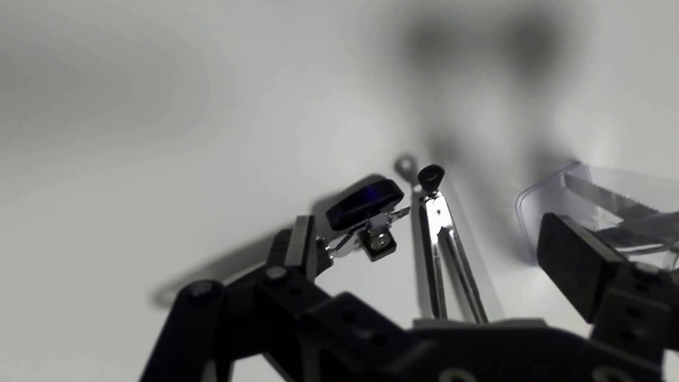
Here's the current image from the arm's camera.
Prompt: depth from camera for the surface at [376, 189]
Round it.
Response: Depth: 0.36m.

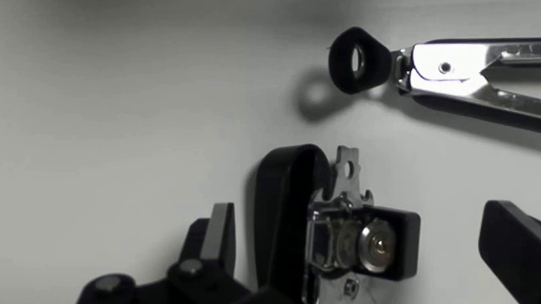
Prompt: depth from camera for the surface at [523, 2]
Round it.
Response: Depth: 0.21m.

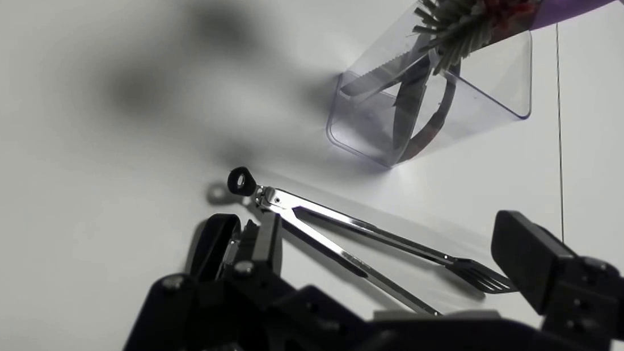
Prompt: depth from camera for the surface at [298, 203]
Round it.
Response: Depth: 0.35m.

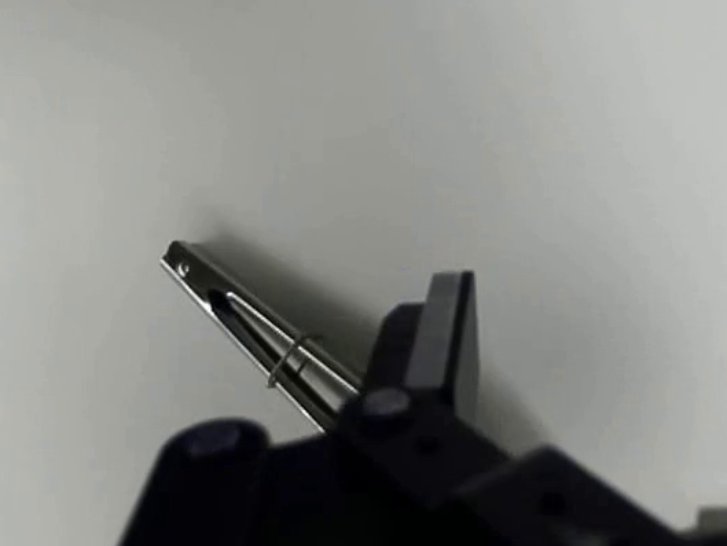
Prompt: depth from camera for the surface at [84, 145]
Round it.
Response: Depth: 0.51m.

